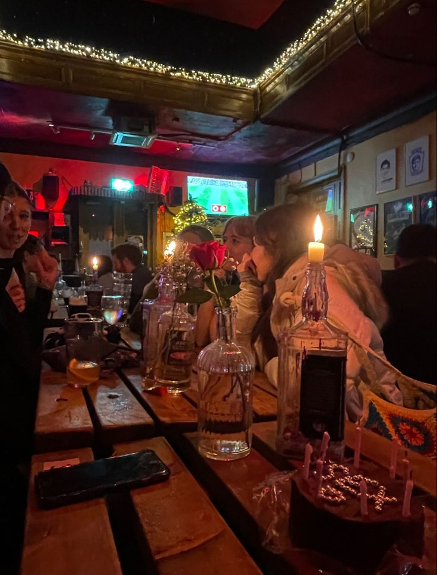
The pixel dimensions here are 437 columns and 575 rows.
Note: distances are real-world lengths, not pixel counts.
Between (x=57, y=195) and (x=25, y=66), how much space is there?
1.01 metres

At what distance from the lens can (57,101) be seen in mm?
1140

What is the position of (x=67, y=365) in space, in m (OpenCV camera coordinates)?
(-0.37, 0.19, 1.01)

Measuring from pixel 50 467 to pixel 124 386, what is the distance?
39 centimetres

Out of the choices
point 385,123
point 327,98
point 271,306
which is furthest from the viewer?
point 327,98

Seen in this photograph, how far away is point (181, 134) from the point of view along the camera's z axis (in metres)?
1.24

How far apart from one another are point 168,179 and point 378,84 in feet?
6.41

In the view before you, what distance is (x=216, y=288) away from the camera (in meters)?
0.71

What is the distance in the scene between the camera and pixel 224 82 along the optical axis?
6.81ft

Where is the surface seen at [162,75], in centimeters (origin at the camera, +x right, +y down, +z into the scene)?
(-31, -120, 233)

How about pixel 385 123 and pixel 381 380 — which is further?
pixel 385 123

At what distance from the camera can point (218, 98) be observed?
6.13ft

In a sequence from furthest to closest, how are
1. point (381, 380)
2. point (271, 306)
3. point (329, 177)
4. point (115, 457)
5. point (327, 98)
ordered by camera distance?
1. point (327, 98)
2. point (329, 177)
3. point (271, 306)
4. point (381, 380)
5. point (115, 457)

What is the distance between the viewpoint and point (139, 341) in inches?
57.7

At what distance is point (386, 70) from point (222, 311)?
2.26 m

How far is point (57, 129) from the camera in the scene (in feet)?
3.36

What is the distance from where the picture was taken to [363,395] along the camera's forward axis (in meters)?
0.92

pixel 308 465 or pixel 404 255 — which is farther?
pixel 404 255

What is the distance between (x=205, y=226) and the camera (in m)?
1.06

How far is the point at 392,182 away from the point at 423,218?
260 mm

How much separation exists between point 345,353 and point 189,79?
213cm

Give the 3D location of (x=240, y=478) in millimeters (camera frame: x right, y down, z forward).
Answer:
(30, 267, 580)

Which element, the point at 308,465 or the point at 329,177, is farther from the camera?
the point at 329,177
